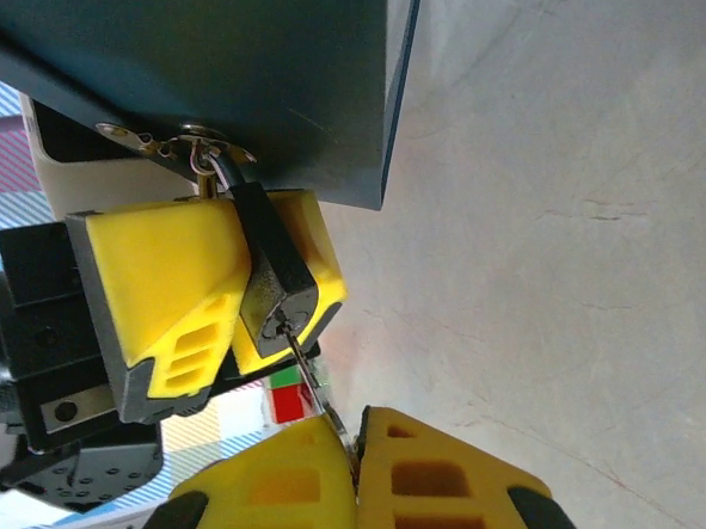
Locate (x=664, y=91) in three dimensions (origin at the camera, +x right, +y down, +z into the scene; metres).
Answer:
(0.078, -0.043, 0.116)

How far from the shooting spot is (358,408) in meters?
0.35

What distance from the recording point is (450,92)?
199mm

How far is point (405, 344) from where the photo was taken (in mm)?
266

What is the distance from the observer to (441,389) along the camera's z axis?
0.774ft

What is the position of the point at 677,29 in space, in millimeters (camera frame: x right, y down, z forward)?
(77, -56, 111)

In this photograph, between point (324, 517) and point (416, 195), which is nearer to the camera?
point (324, 517)

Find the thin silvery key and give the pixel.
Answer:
(305, 368)

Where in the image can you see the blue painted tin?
(209, 45)

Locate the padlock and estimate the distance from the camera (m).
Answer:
(272, 259), 0.093 m

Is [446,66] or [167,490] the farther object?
[167,490]

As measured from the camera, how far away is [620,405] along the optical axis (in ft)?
0.46

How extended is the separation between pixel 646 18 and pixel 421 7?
11.6 cm

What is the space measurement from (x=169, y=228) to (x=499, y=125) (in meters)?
0.13

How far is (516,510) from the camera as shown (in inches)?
2.30

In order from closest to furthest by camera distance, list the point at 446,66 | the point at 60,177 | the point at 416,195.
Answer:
the point at 60,177 → the point at 446,66 → the point at 416,195

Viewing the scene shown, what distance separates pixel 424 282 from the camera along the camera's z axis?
0.783ft

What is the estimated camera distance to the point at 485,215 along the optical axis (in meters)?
0.19

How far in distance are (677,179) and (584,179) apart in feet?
0.09

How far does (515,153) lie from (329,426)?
4.92 inches
